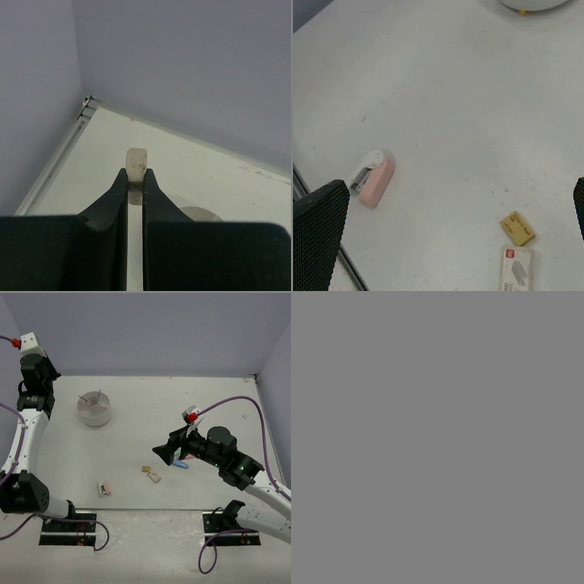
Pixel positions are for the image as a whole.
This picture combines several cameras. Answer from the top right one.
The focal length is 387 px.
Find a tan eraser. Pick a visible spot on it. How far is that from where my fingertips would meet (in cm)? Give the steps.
Where the fingertips would meet: at (460, 179), depth: about 14.9 cm
Tan eraser: at (517, 227), depth: about 40.0 cm
Forward = object depth - fingertip depth = 40.0 - 14.9 = 25.1 cm
Right of the fingertips: about 5.7 cm
Down from the fingertips: about 8.0 cm
Total distance = sqrt(forward^2 + right^2 + down^2) = sqrt(25.1^2 + 5.7^2 + 8.0^2) = 27.0 cm
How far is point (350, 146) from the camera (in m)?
0.524
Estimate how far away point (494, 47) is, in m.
0.530
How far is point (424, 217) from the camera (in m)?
0.445
